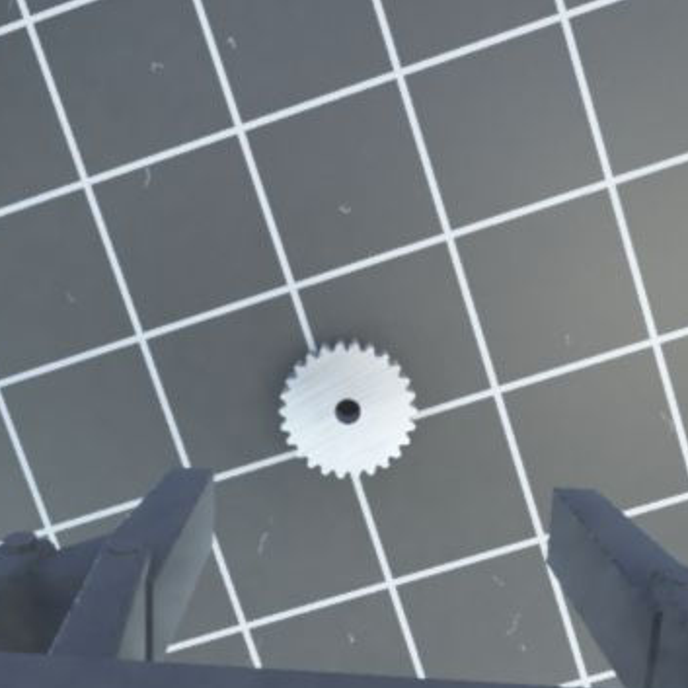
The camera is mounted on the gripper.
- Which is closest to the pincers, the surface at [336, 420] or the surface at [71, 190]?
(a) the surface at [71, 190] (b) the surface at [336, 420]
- (b)
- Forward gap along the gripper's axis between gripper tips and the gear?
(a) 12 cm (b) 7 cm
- (b)
